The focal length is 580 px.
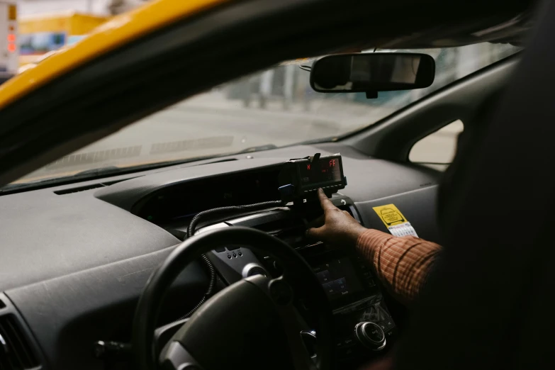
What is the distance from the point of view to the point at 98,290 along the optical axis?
2037 mm

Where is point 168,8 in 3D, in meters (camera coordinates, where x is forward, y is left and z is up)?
(0.84, 0.16, 0.26)

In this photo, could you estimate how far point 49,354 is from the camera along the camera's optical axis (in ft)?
6.09

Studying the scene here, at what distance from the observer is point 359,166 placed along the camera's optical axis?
12.3 feet

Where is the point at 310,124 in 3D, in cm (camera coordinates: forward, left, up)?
(1308, -76, 138)

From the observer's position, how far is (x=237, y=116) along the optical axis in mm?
13664

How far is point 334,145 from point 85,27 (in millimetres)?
8355

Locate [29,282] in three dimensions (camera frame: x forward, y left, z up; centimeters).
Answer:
(196, 84, -33)

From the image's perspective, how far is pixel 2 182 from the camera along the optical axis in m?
1.02

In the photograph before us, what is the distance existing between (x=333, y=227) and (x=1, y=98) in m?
1.80

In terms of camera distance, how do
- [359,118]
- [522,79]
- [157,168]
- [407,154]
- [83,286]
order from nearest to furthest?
[522,79], [83,286], [157,168], [407,154], [359,118]

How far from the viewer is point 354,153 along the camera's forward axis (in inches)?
161

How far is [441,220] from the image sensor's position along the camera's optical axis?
1.18 metres

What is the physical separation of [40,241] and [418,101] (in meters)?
2.66

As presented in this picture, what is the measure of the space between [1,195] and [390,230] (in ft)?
6.56

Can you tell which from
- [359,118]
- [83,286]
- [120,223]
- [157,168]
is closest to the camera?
[83,286]

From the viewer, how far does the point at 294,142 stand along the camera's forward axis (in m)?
4.21

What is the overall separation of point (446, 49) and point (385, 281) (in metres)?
0.96

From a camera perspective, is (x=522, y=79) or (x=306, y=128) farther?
(x=306, y=128)

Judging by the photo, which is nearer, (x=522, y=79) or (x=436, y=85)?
(x=522, y=79)

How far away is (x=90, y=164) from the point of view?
10.6 feet

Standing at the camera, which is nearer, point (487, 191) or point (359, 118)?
point (487, 191)

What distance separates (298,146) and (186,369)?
260 centimetres
